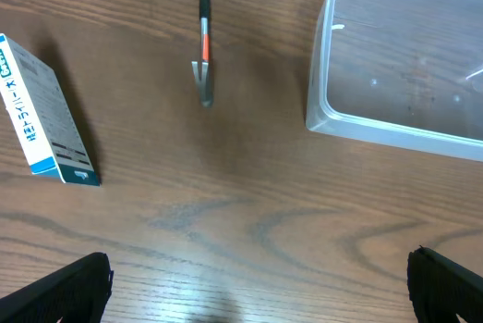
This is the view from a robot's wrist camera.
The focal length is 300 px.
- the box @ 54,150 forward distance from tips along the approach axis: 17 centimeters.
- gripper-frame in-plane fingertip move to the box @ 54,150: 18 centimeters to the left; 4 centimeters down.
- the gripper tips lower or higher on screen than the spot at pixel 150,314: Higher.
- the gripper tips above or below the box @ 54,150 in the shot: Below.
